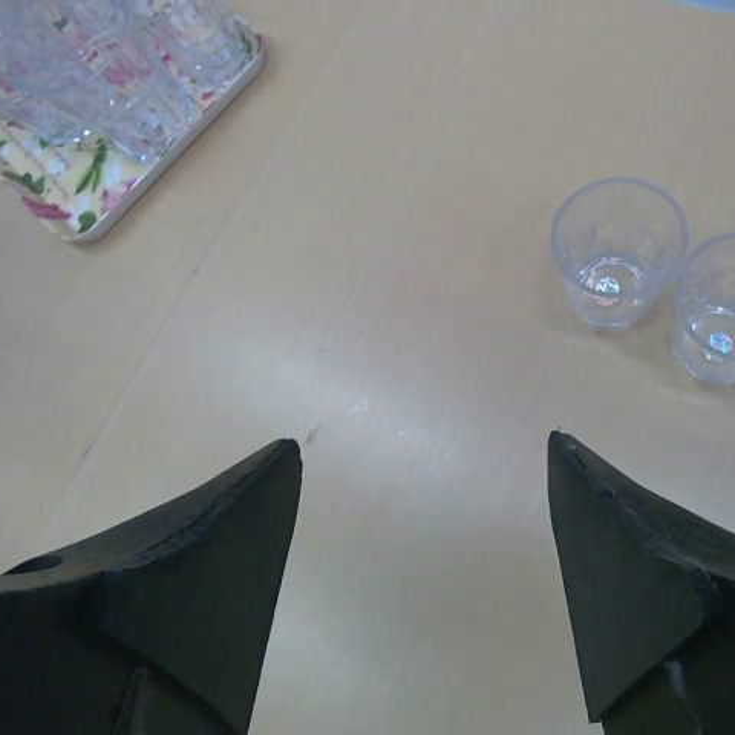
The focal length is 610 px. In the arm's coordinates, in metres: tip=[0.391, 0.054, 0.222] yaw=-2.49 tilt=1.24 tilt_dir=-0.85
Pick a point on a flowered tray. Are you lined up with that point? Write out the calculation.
Flowered tray: pixel (78, 187)
Going straight down, the gripper lands at: (504, 531)
Gap right in the image ≈ -0.313 m
Gap up in the image ≈ 0.261 m
Image right, in the arm's axes = (cos(yaw), sin(yaw)) = (cos(-2.49), sin(-2.49)) = (-0.795, -0.606)
Image up, in the arm's axes = (-sin(yaw), cos(yaw)) = (0.606, -0.795)
Move = gap right × image right + gap up × image up = -0.313 × (-0.795, -0.606) + 0.261 × (0.606, -0.795) = (0.407, -0.018) m
Goal = tip + move = (0.391, 0.054) + (0.407, -0.018) = (0.798, 0.036) m
Distance to move = √(0.407² + (-0.018)²) = 0.407 m
Lined up (within 0.02 m)? 0.407 ≥ 0.02, so no
